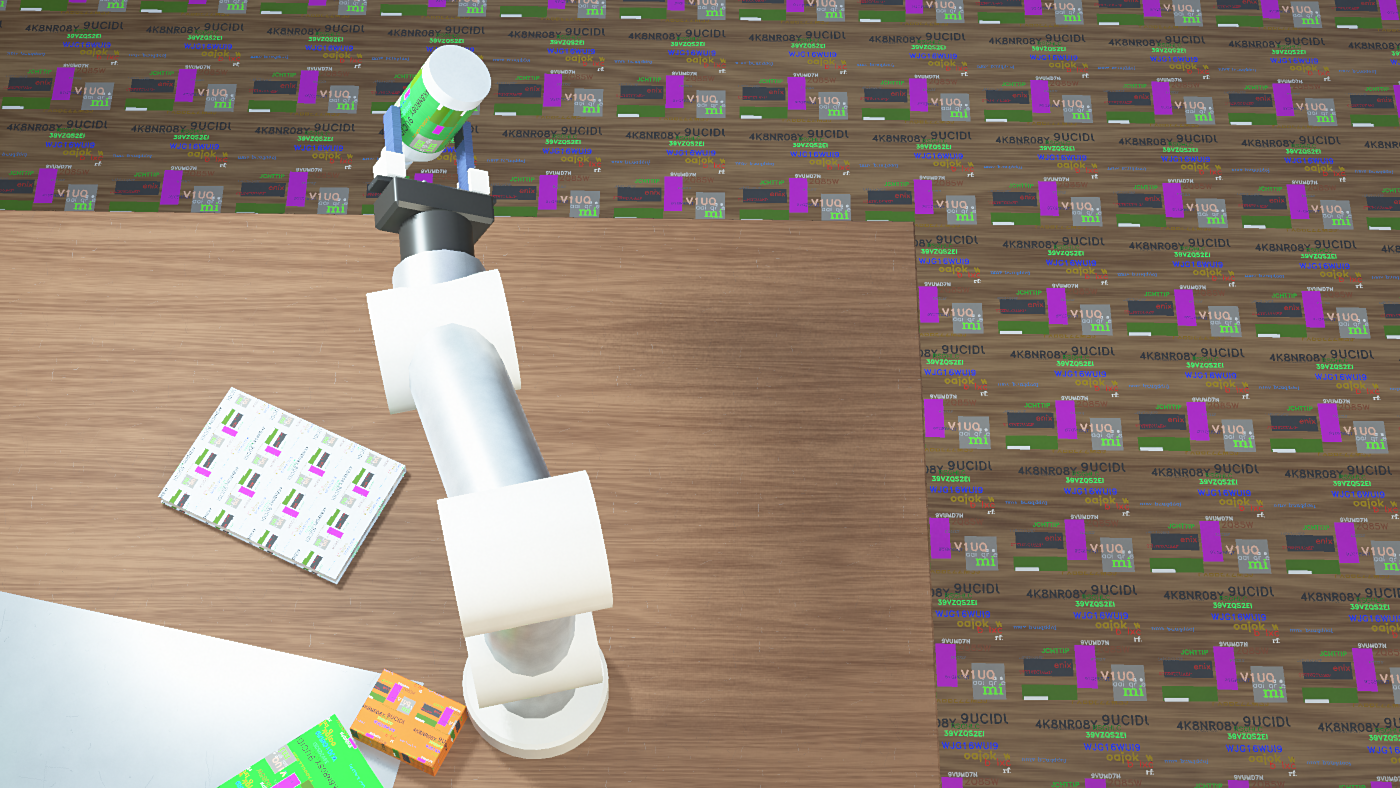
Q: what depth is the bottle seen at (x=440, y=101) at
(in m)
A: Approximately 2.06 m
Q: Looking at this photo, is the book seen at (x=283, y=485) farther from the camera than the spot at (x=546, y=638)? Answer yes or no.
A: Yes
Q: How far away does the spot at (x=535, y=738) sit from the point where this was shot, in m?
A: Approximately 2.19 m
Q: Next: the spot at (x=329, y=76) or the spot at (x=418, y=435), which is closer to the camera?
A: The spot at (x=418, y=435)
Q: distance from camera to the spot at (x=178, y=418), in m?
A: Approximately 2.39 m
